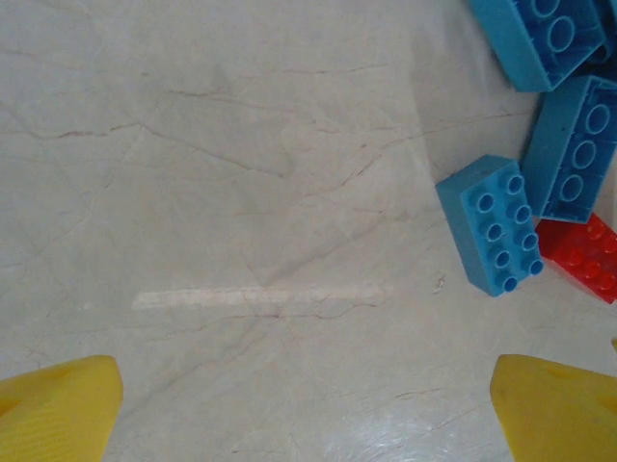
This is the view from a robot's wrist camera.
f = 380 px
Query: Which vertical rule-of-thirds line is the blue brick at 541,38 nearer to: left or right?
Result: right
Query: Picture a shutter sliding down over the image from the top. Which gets covered first: the blue lego at 483,199 or the blue brick at 541,38?
Result: the blue brick
Query: To slip past the blue brick at 541,38 without contact, should the gripper travel along the right or left part of the frame?
Result: left
